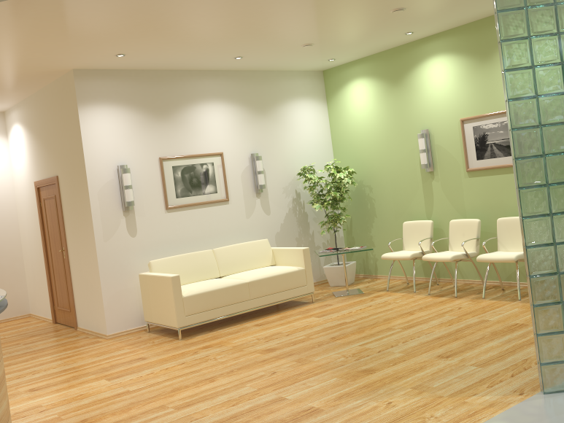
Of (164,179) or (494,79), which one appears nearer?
(494,79)

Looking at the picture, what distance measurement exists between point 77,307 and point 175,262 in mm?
1630

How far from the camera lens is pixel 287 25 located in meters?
7.03

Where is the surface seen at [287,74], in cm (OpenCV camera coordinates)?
(9, -211, 992)

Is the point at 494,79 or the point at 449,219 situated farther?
the point at 449,219

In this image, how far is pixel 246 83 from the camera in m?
9.44

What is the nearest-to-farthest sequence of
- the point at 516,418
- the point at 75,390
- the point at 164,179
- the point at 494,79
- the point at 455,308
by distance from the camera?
1. the point at 516,418
2. the point at 75,390
3. the point at 455,308
4. the point at 494,79
5. the point at 164,179

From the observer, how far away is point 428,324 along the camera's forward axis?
22.0 ft

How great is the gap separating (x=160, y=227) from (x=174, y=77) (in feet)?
6.68

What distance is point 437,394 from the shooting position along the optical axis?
4675 mm

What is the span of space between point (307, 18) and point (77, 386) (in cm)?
436

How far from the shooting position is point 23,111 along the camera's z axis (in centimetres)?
961

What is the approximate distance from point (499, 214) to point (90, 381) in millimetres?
5200

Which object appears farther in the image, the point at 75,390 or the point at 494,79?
the point at 494,79

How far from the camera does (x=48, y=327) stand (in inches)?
367

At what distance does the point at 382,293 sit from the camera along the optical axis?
8.71 meters

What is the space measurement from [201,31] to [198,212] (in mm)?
2808

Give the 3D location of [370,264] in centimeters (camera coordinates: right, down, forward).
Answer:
(137, 82, 1008)

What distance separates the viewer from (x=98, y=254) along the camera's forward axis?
7.99 metres

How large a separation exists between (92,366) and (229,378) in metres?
1.83

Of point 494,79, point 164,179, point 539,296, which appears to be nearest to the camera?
point 539,296

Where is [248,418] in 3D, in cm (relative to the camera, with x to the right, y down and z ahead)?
(-24, 148, 468)

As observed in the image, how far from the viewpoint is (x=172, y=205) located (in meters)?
8.63
